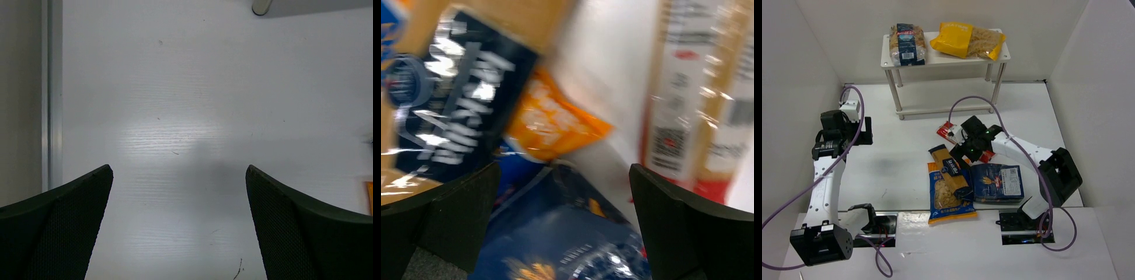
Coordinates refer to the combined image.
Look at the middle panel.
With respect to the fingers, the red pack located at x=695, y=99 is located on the right.
